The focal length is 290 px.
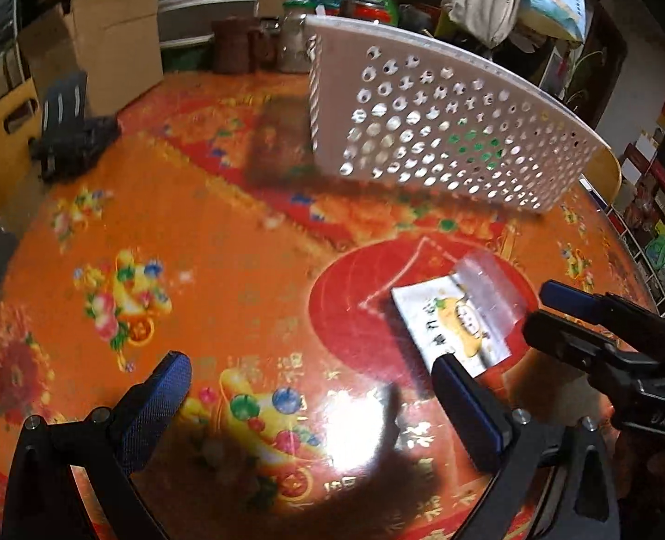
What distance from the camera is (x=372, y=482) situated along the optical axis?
4.14 inches

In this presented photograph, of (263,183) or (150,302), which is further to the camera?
(263,183)

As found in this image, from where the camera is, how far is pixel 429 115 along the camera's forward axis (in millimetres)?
159

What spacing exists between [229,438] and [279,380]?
1.49 inches

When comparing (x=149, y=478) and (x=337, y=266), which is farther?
(x=337, y=266)

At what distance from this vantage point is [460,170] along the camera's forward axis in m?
0.21

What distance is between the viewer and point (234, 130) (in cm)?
25.9

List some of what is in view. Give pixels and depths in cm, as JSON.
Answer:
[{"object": "orange floral tablecloth", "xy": [190, 276], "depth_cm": 15.3}]

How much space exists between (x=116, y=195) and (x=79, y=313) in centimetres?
11.2

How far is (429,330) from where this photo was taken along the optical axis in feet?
0.48

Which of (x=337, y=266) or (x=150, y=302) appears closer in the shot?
(x=150, y=302)

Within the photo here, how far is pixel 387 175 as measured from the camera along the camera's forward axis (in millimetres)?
207

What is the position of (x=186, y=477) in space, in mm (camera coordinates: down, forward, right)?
(95, 91, -64)

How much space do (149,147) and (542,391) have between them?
0.40m

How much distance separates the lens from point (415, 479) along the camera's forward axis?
10.8 centimetres

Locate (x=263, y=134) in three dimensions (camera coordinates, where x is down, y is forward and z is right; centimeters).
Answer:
(-13.7, 25.8, -6.8)

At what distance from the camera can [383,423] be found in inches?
4.89
